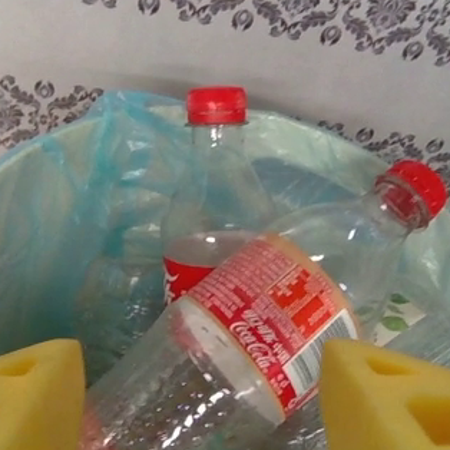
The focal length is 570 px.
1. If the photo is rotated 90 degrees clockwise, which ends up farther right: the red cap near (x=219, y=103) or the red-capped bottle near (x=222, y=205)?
the red cap
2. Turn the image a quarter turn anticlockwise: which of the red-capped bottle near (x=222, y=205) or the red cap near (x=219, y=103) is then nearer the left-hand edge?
the red cap
